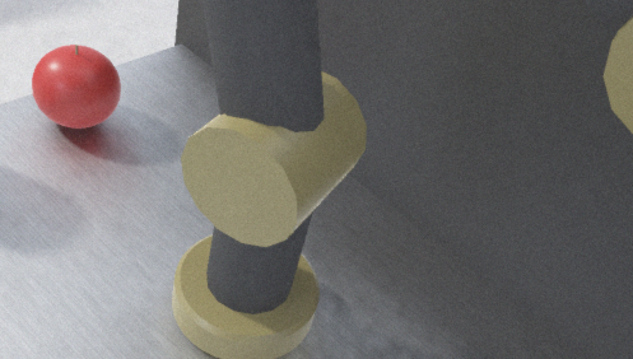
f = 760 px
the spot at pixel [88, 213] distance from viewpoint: 69.4 cm
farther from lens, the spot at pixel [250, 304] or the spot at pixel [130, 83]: the spot at pixel [130, 83]
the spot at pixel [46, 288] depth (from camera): 62.5 cm
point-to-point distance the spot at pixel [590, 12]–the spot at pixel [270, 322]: 33.9 cm
